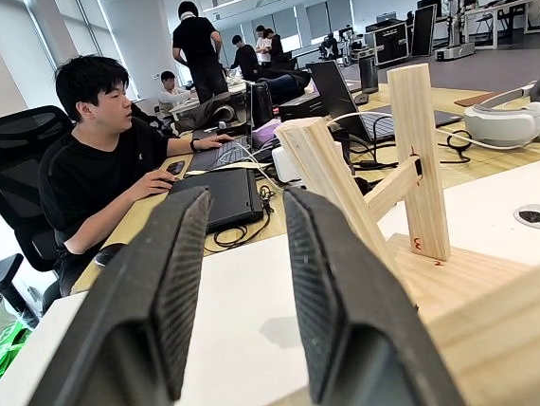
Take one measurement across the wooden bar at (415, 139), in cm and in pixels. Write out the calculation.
Real size ≈ 20.7 cm
Opposite edges: (407, 67), (430, 257)
Apparent size = √((430 − 407)² + (257 − 67)²) = 191 px
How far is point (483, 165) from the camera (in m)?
0.528
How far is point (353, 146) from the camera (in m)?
0.815
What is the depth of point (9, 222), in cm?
113.3
